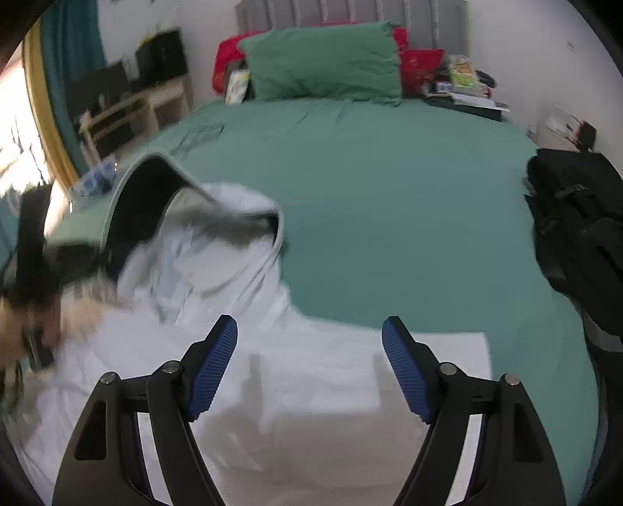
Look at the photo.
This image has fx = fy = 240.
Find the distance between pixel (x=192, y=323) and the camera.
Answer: ~18.1 cm.
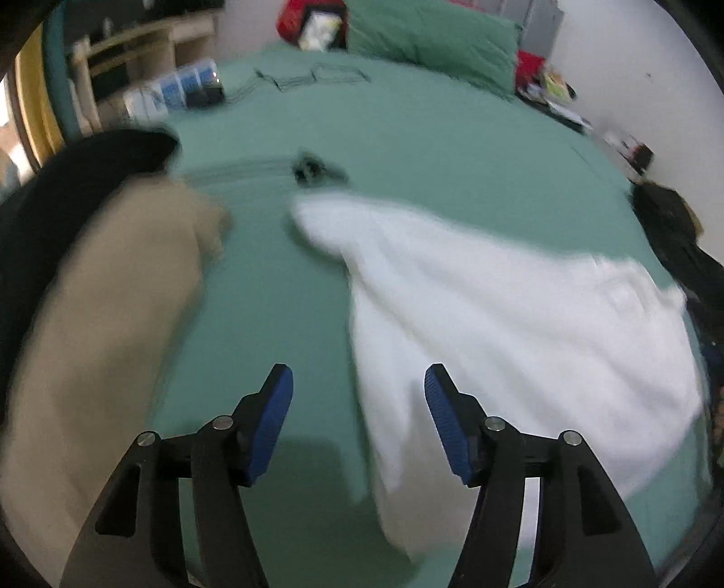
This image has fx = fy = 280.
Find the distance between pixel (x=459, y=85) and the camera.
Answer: ~62.7 cm.
